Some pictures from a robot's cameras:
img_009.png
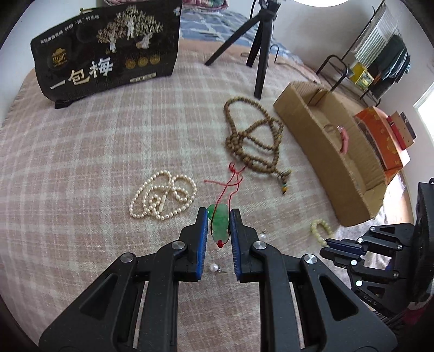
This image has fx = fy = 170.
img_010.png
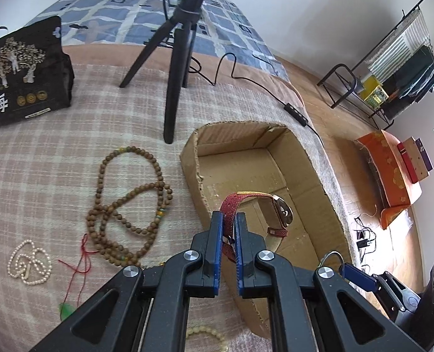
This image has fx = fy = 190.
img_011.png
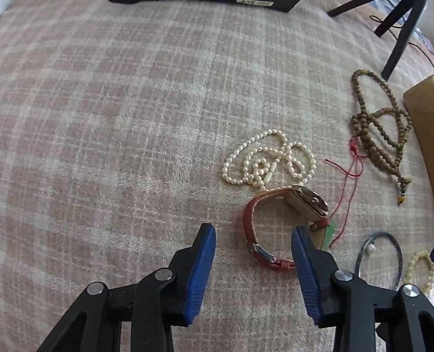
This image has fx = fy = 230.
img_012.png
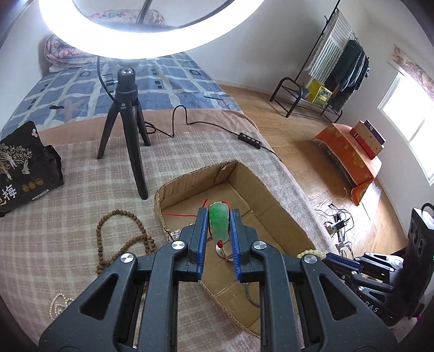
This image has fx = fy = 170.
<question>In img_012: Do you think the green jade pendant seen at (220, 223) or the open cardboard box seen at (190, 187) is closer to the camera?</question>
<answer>green jade pendant</answer>
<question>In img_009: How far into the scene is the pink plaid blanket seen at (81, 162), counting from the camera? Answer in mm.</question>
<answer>151</answer>
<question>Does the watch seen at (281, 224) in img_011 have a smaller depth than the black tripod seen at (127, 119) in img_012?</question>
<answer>yes</answer>
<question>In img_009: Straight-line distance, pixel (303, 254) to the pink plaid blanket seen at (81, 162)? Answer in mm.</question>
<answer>298</answer>
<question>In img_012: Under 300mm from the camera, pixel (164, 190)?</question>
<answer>yes</answer>
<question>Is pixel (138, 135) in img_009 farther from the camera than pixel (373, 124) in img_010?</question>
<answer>no</answer>
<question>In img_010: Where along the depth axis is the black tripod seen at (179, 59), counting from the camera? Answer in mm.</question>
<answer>192</answer>
